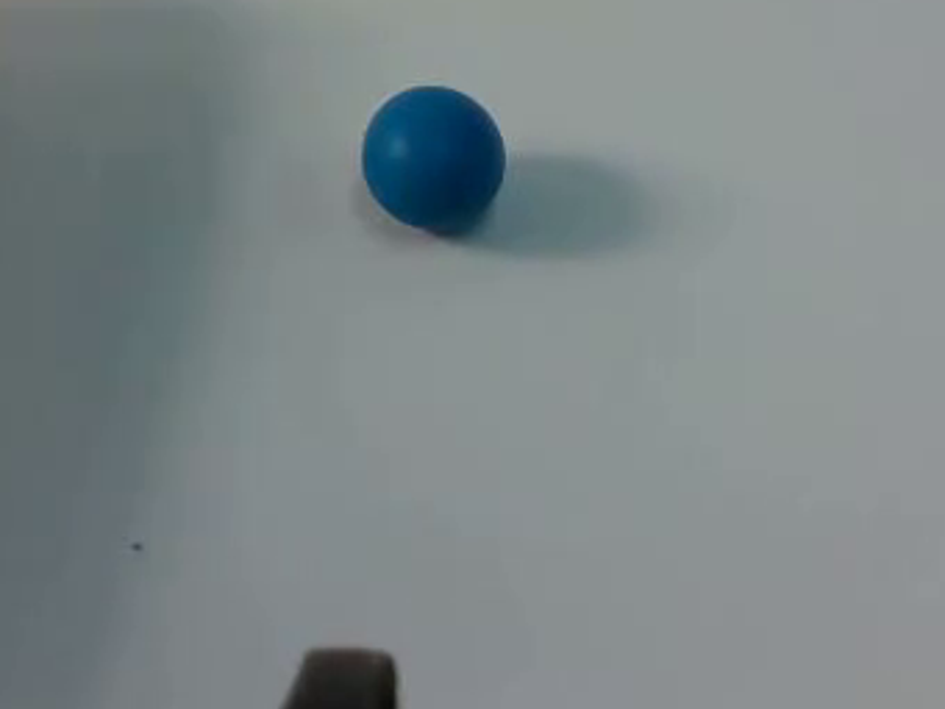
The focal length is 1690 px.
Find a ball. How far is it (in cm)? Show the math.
Pixel: (437, 154)
Edge pixels: (433, 87), (433, 234)
Size in the image = 234 - 87 = 147 px
Physical size ~ 4.4 cm
Depth = focal length * physical size / size in the image = 1690 * 4.4 / 147 = 50.6 cm
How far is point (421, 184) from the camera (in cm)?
49.9
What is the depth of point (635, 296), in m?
0.507
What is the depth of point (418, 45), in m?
0.581
